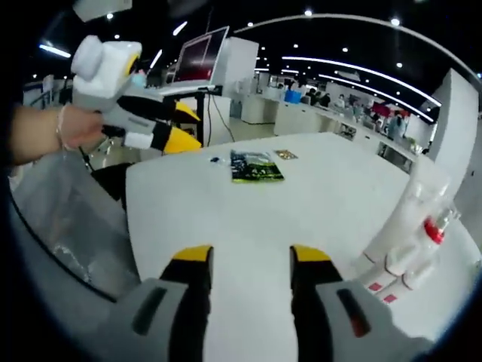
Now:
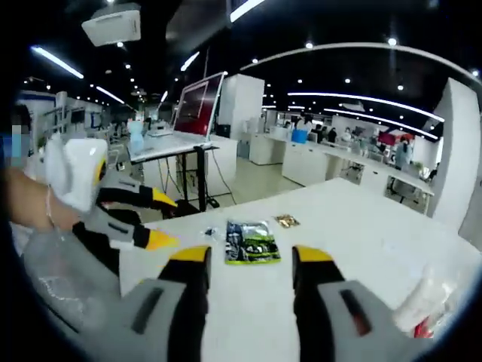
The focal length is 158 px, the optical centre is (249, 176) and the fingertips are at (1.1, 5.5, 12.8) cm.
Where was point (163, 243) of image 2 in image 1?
[184, 148]
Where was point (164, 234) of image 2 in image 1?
[186, 136]
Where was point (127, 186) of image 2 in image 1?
[150, 96]
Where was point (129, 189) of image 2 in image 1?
[151, 98]
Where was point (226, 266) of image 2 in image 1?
[232, 184]
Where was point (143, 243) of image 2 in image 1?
[162, 143]
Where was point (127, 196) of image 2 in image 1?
[148, 106]
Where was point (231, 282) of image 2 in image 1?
[239, 196]
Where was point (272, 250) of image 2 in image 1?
[275, 173]
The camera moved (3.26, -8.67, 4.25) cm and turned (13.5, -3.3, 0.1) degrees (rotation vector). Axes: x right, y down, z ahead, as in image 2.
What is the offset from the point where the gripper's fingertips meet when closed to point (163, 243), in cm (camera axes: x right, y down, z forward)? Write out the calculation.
In image 1: (184, 148)
Lens distortion: too large to triangulate
Depth ≈ 16.7 cm
Right of the camera ≈ -10.9 cm
Down from the camera ≈ 8.6 cm
Offset = (right, down, depth) - fingertips = (-10.9, 8.6, 16.7) - (1.1, 5.5, 12.8) = (-12.0, 3.1, 3.9) cm
Would the fingertips close on that exact spot? no
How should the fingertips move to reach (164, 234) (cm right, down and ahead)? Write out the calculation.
In image 1: (186, 136)
Lens distortion: too large to triangulate
Depth ≈ 17.4 cm
Right of the camera ≈ -11.0 cm
Down from the camera ≈ 7.5 cm
Offset = (right, down, depth) - fingertips = (-11.0, 7.5, 17.4) - (1.1, 5.5, 12.8) = (-12.1, 2.0, 4.6) cm
Would the fingertips close on that exact spot? no
